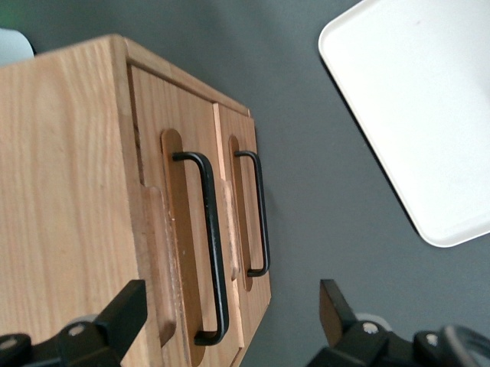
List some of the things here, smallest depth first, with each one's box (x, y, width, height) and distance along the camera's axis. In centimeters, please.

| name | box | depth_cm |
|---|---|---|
| wooden cabinet | [0, 36, 270, 331] | 19.8 |
| white tray | [319, 0, 171, 247] | 43.2 |

